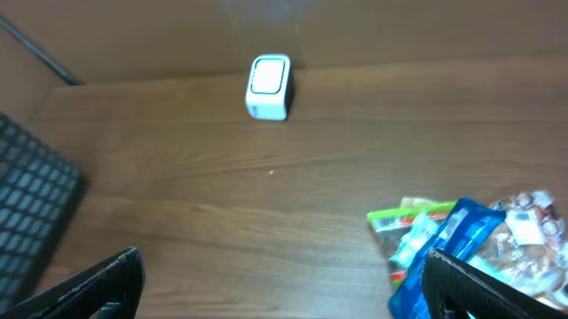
How much more must the gripper move forward for its fingers to be level with the blue packet at (x=466, y=229)? Roughly is fine. Answer: 9 in
Along the approach vector, what's the offset from the TCP to the green packet at (x=391, y=221)? Roughly is fine. Answer: 12 in
Q: lateral offset of the blue packet at (x=466, y=229) from the end effector's fingertips. Roughly is fine. Answer: 9 in to the right
In which direction and by how much should the end effector translate sideways to align with the green packet at (x=391, y=221)? Roughly is fine. Answer: 7 in to the right
